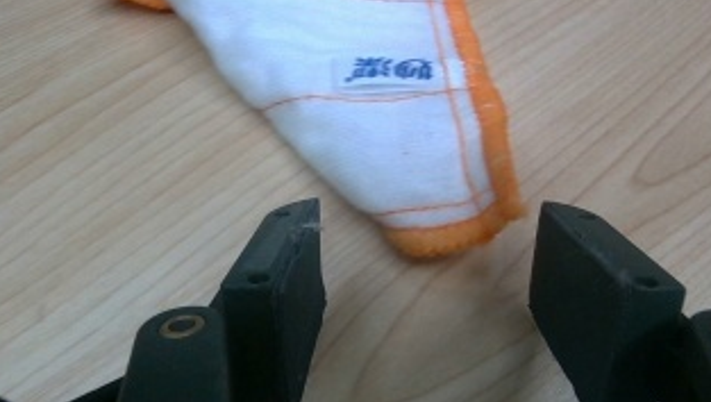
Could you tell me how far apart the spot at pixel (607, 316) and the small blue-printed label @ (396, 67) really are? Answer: 8.5 cm.
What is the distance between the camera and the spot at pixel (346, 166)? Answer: 12.1 cm.
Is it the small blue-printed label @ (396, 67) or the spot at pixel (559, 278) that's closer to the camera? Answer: The spot at pixel (559, 278).
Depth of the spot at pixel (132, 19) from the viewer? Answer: 17.0 cm.
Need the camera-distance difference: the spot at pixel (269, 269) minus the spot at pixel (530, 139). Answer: -5.8 cm.
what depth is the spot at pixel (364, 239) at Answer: 12.0 cm.
